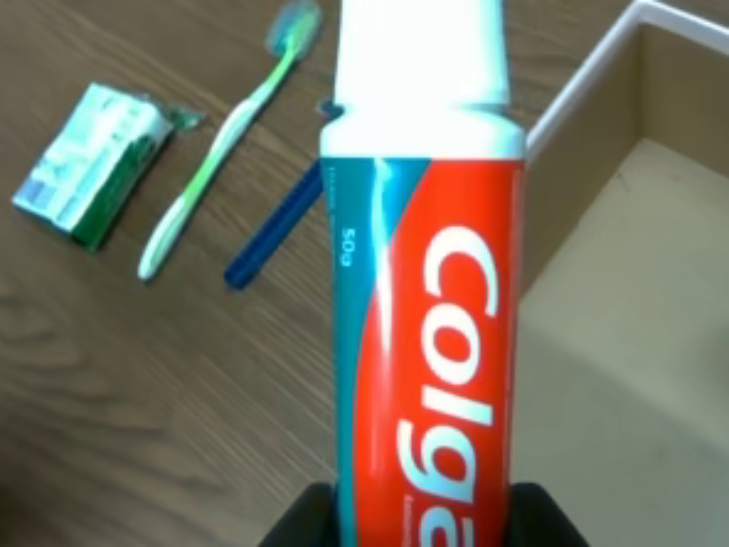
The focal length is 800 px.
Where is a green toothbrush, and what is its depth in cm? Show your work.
Location: (291, 33)
Edge pixels: (151, 278), (312, 1)
Apparent size = √((312 − 151)² + (278 − 1)²) = 320 px
Physical size ≈ 19.2 cm
Distance from the camera = focal length × physical size ÷ apparent size = 800 × 19.2 ÷ 320 = 48.0 cm
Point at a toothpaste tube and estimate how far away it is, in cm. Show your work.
Location: (424, 144)
Edge pixels: (336, 303), (515, 303)
Apparent size = 515 − 336 = 179 px
Physical size ≈ 1.8 cm
Distance from the camera = focal length × physical size ÷ apparent size = 800 × 1.8 ÷ 179 = 8.0 cm
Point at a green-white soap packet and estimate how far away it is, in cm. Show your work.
Location: (72, 193)
Edge pixels: (58, 229), (147, 99)
Apparent size = √((147 − 58)² + (229 − 99)²) = 158 px
Physical size ≈ 8.8 cm
Distance from the camera = focal length × physical size ÷ apparent size = 800 × 8.8 ÷ 158 = 44.6 cm
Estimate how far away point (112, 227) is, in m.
0.46
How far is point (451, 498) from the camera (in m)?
0.08
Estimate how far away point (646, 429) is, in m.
0.34
